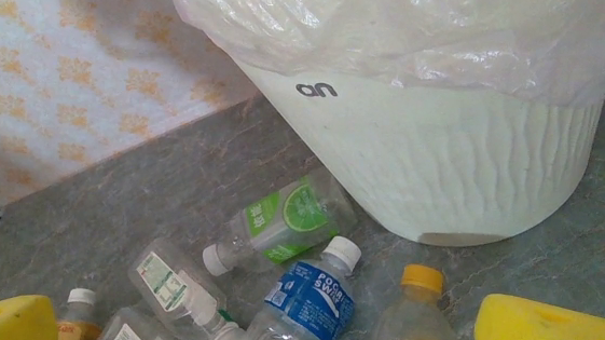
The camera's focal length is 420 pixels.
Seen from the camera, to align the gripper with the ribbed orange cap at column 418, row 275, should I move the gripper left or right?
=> right
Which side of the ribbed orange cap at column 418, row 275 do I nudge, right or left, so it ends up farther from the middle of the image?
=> left
